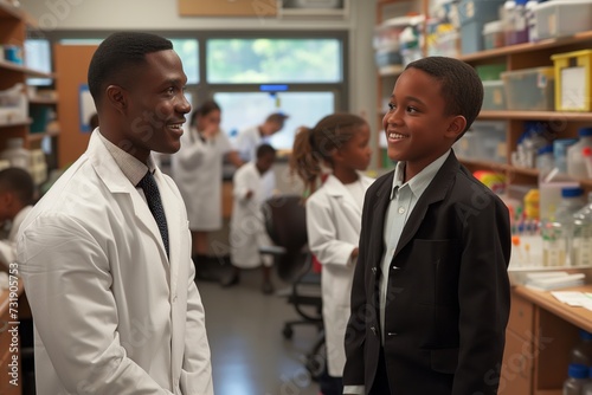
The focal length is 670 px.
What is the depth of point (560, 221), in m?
2.54
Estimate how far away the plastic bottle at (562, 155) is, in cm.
300.6
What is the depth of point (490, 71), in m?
3.81
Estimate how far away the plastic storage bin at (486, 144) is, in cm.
390.0
